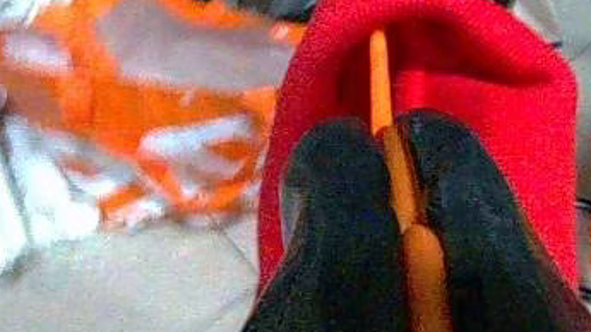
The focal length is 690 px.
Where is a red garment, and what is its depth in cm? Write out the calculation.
Position in the image: (466, 60)
Endpoints: (277, 106), (573, 101)
Apparent size = √((573 − 277)² + (106 − 101)²) = 296 px
Actual size ≈ 5.6 cm
Distance from the camera = focal length × actual size / apparent size = 690 × 5.6 / 296 = 13.1 cm
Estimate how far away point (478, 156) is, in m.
0.078
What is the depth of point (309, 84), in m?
0.119
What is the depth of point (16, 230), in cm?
84.6
